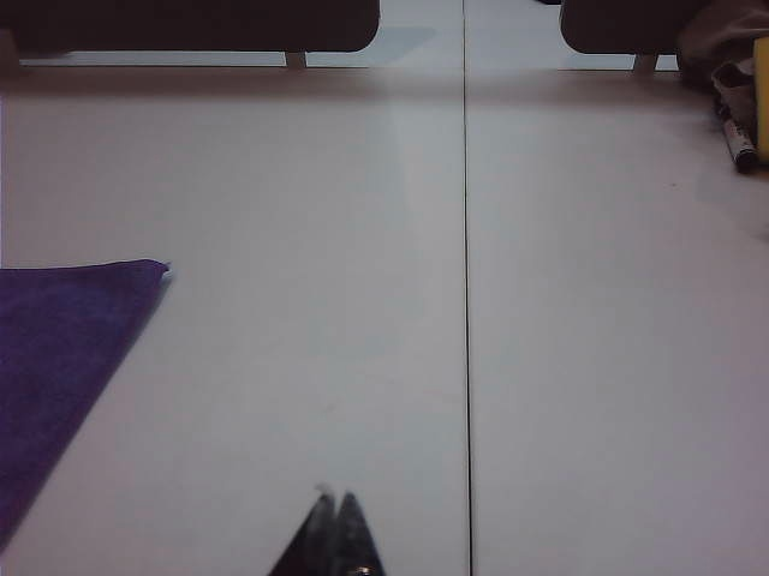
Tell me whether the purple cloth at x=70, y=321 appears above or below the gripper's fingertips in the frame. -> Above.
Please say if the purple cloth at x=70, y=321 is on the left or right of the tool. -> Left.
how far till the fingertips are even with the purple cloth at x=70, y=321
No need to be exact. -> Roughly 18cm.
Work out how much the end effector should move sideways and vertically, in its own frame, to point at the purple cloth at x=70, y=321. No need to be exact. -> 17cm to the left, 9cm down.
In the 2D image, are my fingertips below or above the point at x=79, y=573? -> Above.
